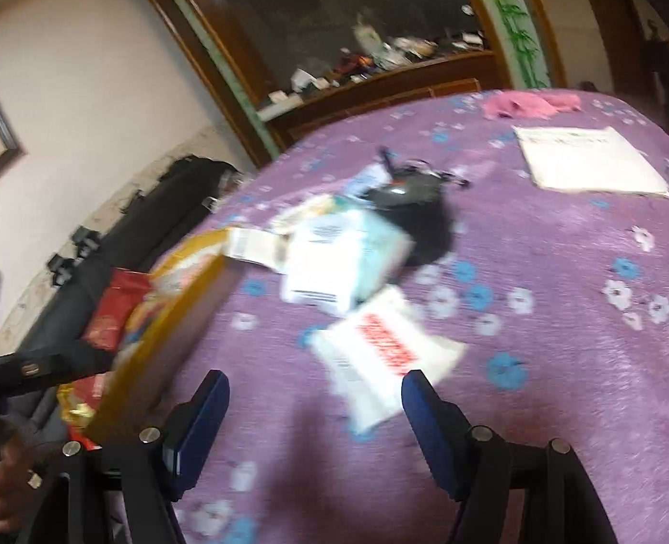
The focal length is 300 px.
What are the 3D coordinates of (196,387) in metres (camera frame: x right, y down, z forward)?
(-0.120, 0.099, 0.222)

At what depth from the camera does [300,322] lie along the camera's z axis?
9.18 inches

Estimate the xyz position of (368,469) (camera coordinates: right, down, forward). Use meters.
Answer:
(0.019, 0.099, 0.124)

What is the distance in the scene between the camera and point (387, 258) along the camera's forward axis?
0.204 m

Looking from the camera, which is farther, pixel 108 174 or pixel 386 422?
pixel 108 174

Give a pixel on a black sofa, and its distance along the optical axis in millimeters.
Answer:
(135, 231), 1148 millimeters

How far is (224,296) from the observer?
1.019 ft

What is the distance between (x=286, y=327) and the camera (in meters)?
0.236

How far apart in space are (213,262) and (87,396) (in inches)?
8.54

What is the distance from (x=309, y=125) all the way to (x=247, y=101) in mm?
509

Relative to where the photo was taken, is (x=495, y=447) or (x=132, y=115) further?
(x=132, y=115)

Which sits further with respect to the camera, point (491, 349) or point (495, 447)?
point (491, 349)

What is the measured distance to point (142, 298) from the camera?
0.282 metres

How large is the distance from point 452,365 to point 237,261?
0.860 feet

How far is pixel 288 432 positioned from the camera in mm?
160

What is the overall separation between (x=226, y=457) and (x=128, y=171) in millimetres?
1666

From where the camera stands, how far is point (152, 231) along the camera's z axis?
1.195m

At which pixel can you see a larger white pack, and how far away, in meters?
(341, 260), 0.216 meters

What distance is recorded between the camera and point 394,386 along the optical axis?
0.153 metres
